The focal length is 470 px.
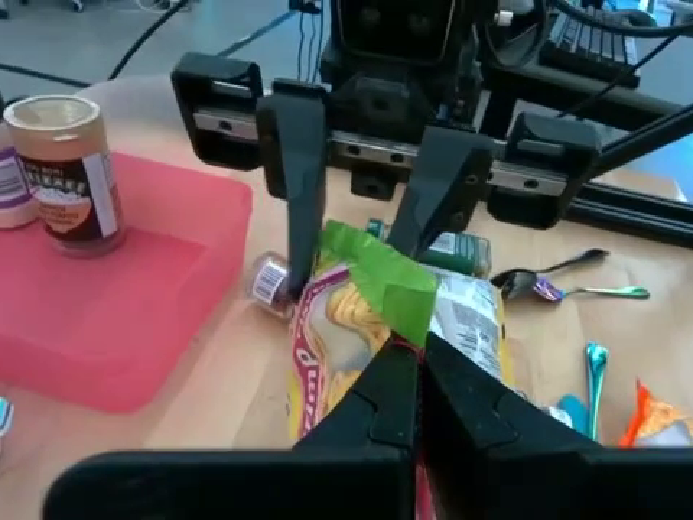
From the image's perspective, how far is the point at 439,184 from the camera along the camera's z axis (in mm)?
181

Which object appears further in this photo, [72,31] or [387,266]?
[72,31]

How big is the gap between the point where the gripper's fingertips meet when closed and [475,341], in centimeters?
22.0

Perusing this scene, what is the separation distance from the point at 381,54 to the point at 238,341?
0.22 m

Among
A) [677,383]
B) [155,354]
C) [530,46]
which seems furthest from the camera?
[530,46]

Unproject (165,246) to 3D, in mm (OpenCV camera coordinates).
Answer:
(-155, -12, 407)

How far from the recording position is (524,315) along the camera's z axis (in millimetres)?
392

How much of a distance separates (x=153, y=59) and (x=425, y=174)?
3214mm

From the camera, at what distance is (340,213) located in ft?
1.56

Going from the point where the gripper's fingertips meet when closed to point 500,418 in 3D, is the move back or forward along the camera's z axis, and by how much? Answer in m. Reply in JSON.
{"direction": "back", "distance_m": 0.045}

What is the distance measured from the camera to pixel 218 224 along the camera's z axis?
0.40 m

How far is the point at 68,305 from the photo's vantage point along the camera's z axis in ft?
1.14

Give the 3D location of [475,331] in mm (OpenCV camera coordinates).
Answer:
(89, 49, 318)

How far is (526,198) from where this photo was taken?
0.733 feet

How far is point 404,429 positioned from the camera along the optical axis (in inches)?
2.46

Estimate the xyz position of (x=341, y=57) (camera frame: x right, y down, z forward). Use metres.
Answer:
(-0.002, -0.087, 0.201)

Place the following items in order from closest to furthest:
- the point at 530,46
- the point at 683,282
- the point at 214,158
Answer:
the point at 214,158 → the point at 683,282 → the point at 530,46

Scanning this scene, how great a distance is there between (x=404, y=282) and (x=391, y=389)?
0.096ft

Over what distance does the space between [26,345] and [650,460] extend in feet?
0.92

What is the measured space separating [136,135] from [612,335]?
0.49 m

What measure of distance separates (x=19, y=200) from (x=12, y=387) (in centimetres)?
17.5

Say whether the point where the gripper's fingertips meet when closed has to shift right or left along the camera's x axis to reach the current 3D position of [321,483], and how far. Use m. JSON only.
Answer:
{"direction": "left", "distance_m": 0.016}

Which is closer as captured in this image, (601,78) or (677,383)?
(677,383)

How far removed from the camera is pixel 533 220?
0.23 metres

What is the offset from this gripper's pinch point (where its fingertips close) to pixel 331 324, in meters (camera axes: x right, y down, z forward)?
(-0.018, -0.003, 0.016)

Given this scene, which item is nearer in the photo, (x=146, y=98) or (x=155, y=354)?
(x=155, y=354)

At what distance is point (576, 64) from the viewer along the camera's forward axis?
2.310 feet
